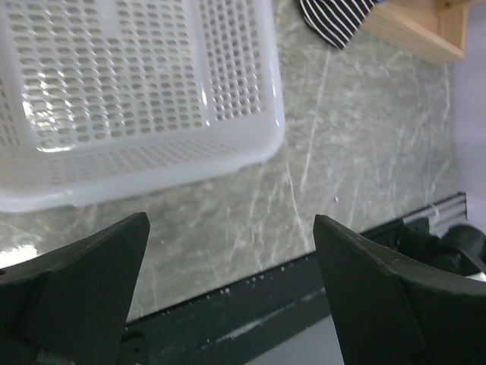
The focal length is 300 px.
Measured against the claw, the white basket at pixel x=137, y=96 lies left.
